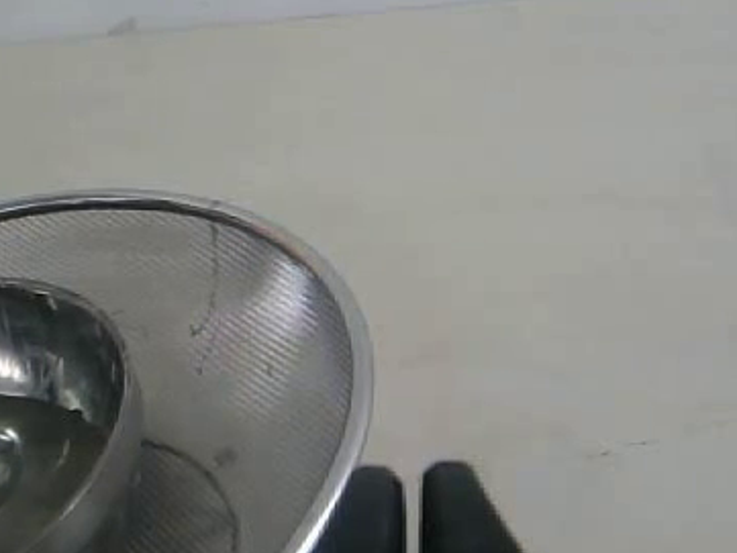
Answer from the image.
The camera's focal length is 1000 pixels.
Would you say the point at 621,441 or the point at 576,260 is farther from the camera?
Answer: The point at 576,260.
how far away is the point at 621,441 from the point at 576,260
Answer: 11.5 centimeters.
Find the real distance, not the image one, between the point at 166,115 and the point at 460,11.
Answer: 22.5 centimeters.
